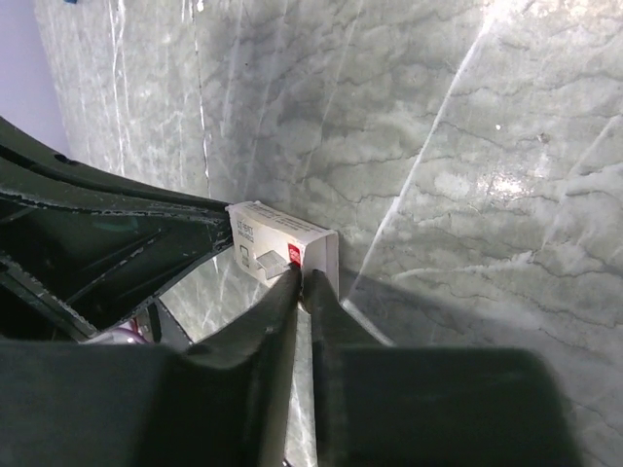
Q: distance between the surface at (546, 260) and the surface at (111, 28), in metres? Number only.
0.333
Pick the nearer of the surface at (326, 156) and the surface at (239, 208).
surface at (326, 156)
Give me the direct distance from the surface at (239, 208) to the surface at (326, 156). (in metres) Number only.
0.054
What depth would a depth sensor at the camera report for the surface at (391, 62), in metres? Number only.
0.108
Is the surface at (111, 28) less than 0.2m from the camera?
No.
